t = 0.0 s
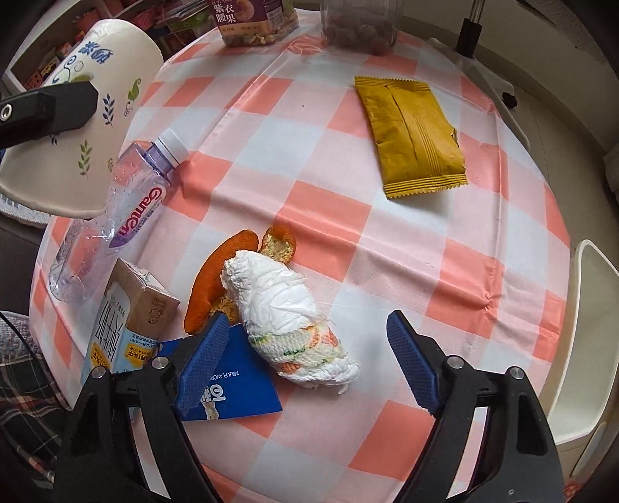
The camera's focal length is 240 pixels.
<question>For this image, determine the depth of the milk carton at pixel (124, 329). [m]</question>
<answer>0.102 m</answer>
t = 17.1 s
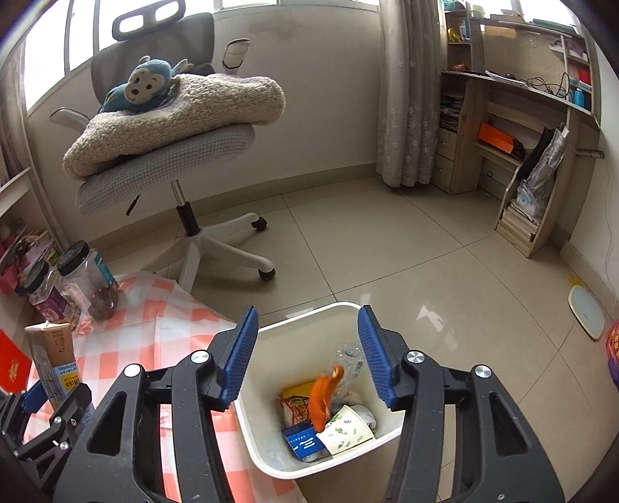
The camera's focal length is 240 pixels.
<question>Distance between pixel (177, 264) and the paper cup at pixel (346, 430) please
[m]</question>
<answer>0.867 m</answer>
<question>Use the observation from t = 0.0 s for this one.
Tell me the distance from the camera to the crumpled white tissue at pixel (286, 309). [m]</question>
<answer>0.106 m</answer>
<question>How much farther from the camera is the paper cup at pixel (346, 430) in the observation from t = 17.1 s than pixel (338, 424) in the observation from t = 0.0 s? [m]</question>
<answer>0.202 m</answer>
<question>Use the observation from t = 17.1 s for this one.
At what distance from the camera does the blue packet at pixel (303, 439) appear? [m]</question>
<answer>0.341 m</answer>
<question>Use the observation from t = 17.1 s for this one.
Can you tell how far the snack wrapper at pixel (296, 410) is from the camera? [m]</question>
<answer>0.413 m</answer>
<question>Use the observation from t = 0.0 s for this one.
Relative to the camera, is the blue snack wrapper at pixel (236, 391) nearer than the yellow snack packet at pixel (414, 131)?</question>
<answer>yes</answer>
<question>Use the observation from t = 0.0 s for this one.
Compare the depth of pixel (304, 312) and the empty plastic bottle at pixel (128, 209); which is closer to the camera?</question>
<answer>pixel (304, 312)</answer>
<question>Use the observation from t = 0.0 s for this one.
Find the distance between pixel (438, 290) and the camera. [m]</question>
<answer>0.132 m</answer>
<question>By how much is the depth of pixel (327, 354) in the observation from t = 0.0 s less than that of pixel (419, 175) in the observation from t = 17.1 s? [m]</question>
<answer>1.063 m</answer>
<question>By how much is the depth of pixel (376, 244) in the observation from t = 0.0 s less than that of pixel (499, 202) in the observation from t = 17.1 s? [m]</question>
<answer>0.970 m</answer>
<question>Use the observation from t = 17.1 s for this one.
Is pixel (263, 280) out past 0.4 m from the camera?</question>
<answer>yes</answer>
